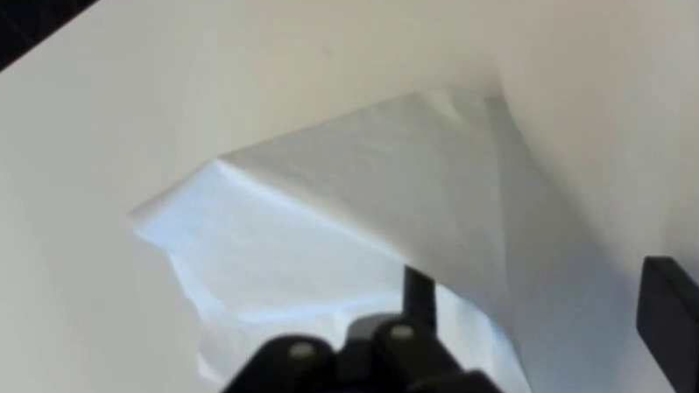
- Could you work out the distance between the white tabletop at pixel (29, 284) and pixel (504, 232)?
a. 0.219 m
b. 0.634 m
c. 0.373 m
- a.
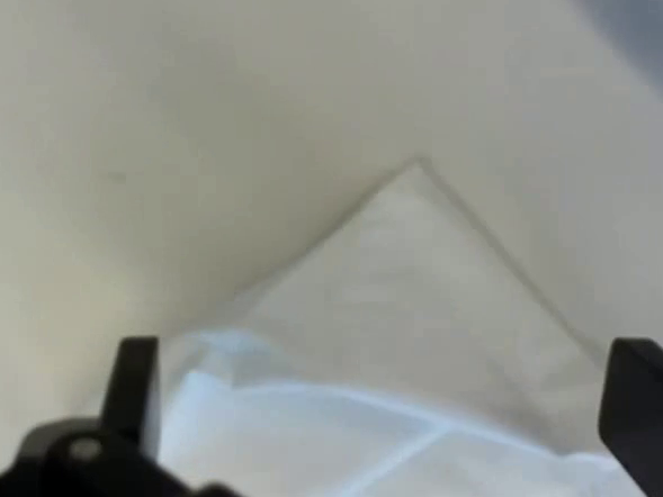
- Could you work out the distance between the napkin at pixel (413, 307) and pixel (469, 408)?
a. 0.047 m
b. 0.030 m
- b.
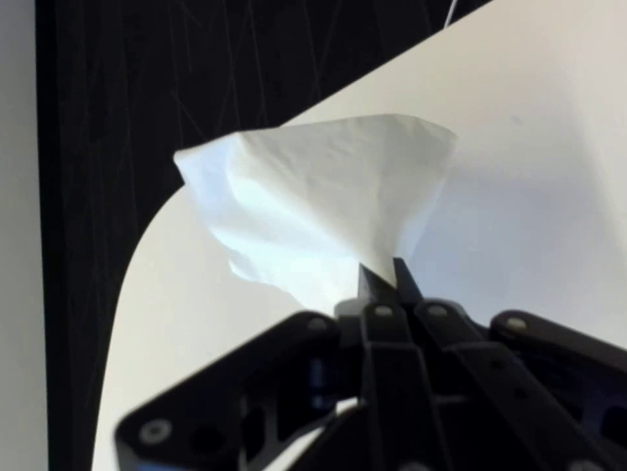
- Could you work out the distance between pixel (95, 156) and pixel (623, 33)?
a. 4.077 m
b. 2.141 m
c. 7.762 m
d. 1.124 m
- b.
